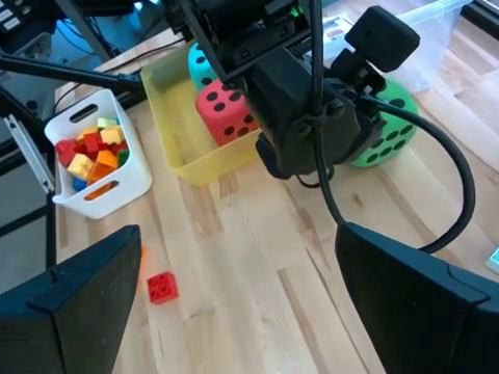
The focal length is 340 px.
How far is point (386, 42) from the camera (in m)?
0.301
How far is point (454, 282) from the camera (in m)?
0.067
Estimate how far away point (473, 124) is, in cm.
41.6
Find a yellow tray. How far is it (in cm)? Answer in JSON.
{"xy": [201, 161], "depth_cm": 46.1}
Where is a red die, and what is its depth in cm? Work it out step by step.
Pixel: (221, 108)
Opposite edges: (210, 84), (239, 137)
Span in the image = sqrt((239 - 210)**2 + (137 - 84)**2) = 60 px
Physical span ~ 8.8 cm
Distance from the camera = focal length * physical span / span in the image = 340 * 8.8 / 60 = 49.9 cm
